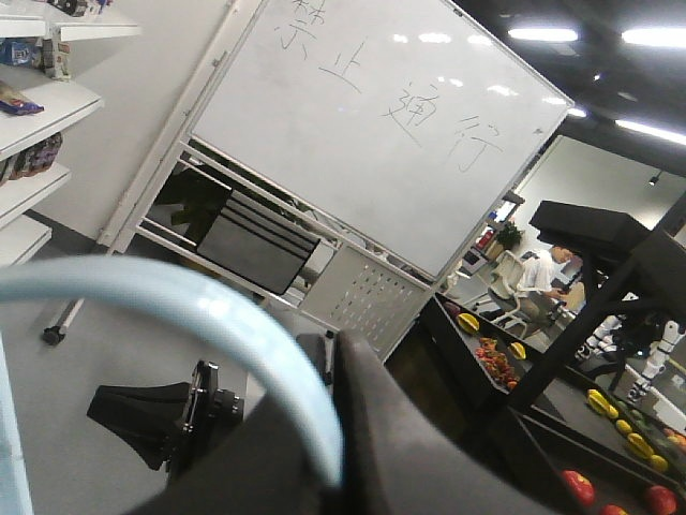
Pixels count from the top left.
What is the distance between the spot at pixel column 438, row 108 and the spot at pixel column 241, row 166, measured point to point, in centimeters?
about 76.1 cm

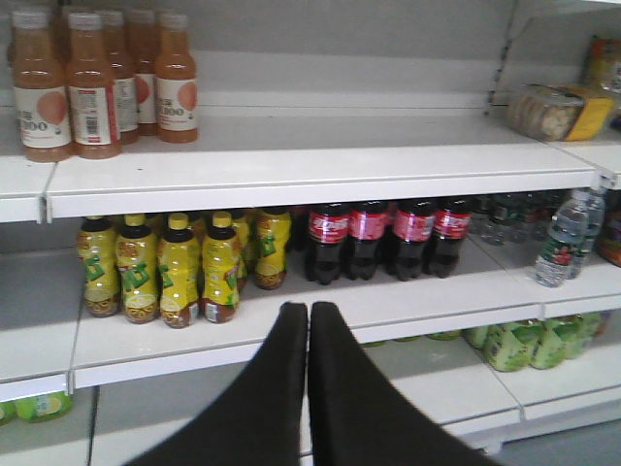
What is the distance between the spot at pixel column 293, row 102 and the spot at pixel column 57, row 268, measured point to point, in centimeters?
about 57.5 cm

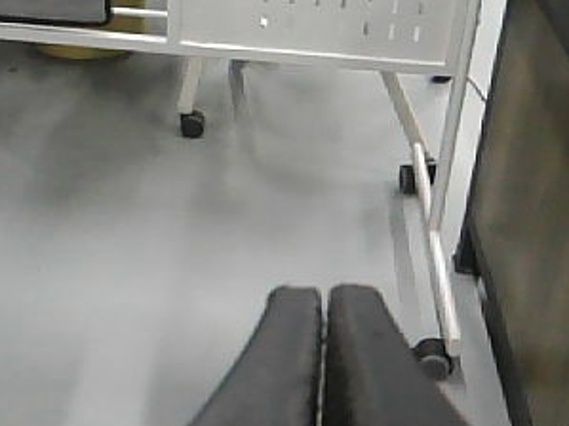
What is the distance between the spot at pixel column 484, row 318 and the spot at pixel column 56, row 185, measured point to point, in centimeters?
about 85.1 cm

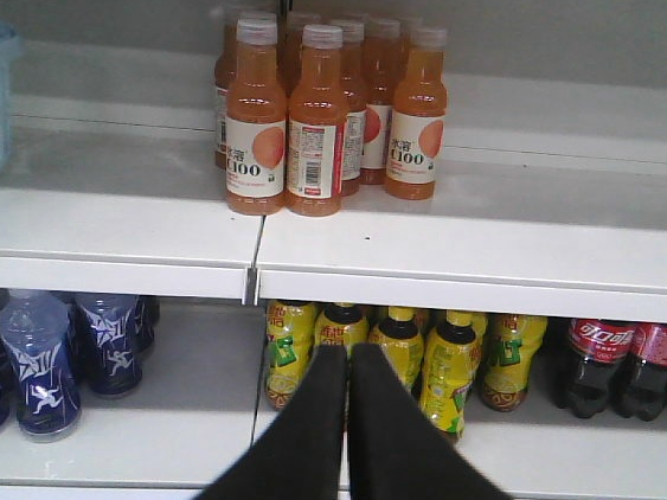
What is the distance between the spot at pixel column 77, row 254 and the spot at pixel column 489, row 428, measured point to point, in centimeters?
about 56.7 cm

